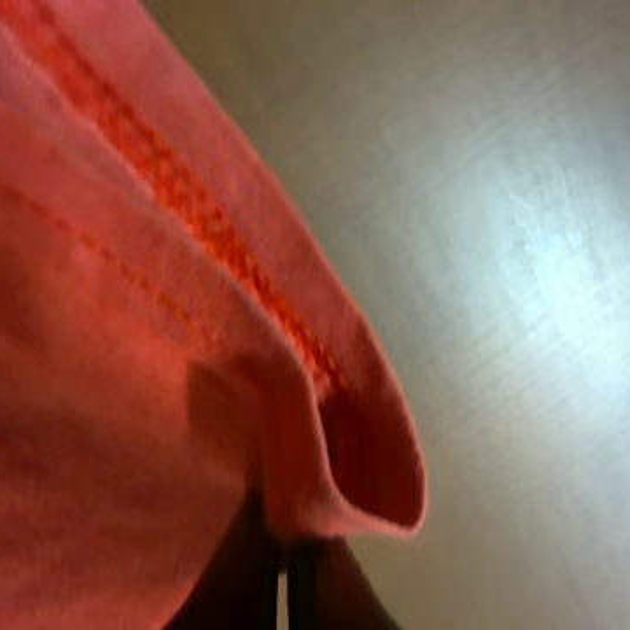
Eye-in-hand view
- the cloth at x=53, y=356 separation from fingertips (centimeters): 4.5
